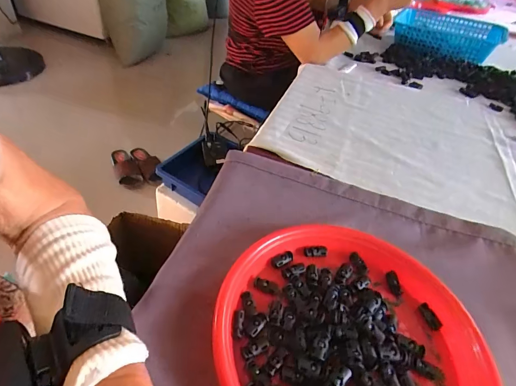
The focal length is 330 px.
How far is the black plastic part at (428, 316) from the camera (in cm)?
35.6
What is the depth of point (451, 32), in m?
0.98
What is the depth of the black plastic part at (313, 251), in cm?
41.0
